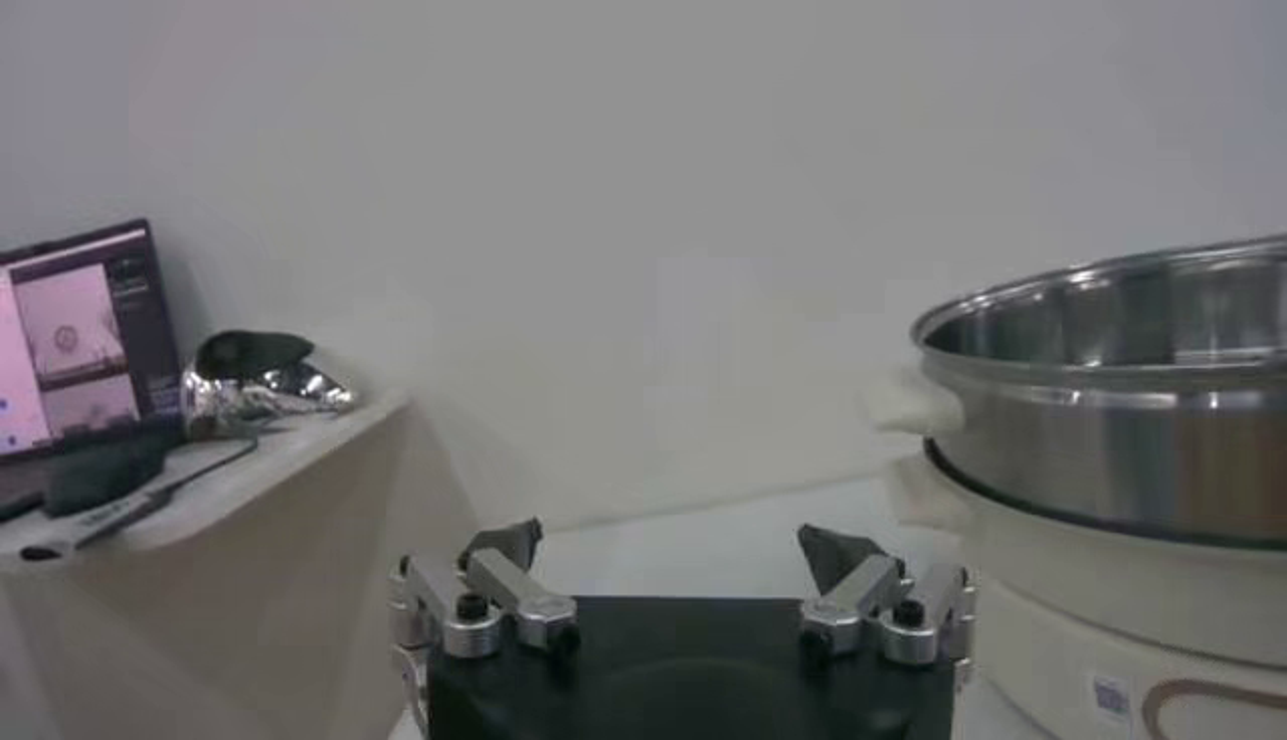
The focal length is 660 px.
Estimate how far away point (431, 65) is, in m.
0.721
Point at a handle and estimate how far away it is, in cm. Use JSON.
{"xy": [909, 405], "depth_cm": 35.1}
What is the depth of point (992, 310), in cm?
45.6
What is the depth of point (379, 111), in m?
0.737
